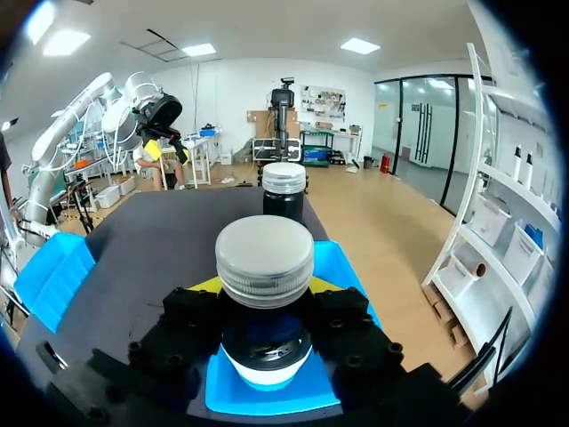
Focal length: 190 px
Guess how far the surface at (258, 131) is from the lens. The camera is 12.6 feet from the surface at (258, 131).
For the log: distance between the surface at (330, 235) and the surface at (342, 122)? Straight line: 11.5 feet.
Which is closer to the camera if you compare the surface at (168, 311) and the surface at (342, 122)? The surface at (168, 311) is nearer the lens.
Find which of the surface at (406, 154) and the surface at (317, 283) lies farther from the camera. The surface at (406, 154) is further.
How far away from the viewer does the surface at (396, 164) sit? Somewhere near 11.4 feet.
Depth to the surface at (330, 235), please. Somewhere near 5.8 feet.
